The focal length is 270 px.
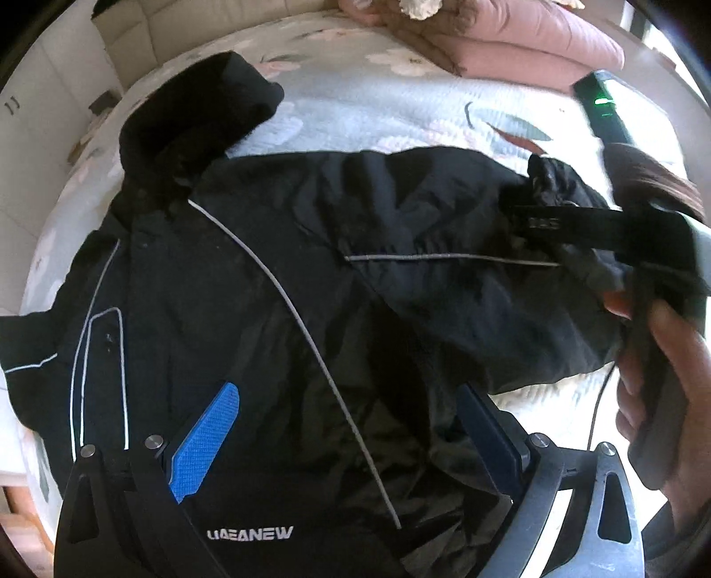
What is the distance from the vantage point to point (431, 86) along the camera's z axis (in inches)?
13.51

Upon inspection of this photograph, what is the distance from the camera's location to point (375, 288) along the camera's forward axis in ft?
0.641

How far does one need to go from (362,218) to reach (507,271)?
0.124 meters

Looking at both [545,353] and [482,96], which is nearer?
[545,353]

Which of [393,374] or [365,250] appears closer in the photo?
[393,374]

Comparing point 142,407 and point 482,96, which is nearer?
point 142,407

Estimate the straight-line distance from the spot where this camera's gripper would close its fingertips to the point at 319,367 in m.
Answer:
0.059

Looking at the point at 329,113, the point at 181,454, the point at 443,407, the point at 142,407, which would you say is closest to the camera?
the point at 181,454

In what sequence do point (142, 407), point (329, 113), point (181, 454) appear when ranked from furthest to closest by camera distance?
point (329, 113) → point (142, 407) → point (181, 454)

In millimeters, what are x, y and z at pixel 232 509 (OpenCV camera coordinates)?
(-88, 154, 149)

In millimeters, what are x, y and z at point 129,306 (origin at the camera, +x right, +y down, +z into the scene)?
(-226, 3, 217)

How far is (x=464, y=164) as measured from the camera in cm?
23.2

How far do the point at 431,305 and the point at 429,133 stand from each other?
24.7 centimetres

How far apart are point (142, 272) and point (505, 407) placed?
14.16 inches

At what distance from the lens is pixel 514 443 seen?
6.5cm

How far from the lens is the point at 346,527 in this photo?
143mm

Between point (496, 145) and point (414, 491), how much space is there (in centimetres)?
39.0

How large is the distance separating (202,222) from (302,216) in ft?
0.361

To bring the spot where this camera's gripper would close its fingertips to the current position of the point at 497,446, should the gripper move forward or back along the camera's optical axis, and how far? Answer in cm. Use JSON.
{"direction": "back", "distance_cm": 5.9}

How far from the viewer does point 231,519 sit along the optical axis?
0.145 m

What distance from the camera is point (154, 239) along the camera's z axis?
0.241 metres

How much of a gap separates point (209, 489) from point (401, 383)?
0.169 meters

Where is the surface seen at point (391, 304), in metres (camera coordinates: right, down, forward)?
(0.028, 0.000, 0.188)

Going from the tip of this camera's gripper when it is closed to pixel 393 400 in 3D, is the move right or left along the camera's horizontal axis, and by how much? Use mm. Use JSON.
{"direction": "right", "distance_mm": 29}

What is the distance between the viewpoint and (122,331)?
0.694 feet

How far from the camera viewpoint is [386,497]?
15.1cm

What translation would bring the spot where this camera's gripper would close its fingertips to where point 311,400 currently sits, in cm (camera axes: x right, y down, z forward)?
(-2.6, 3.2, 4.9)
